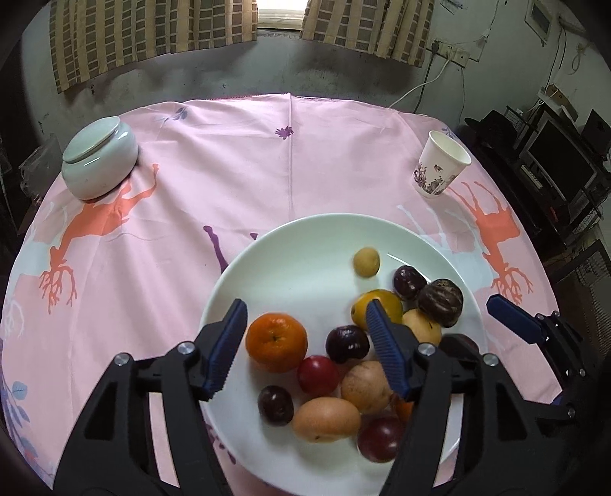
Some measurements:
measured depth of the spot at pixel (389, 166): 13 inches.
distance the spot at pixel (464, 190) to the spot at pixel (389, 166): 6 inches.
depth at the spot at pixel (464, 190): 13 inches.
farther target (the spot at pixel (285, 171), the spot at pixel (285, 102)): The spot at pixel (285, 102).
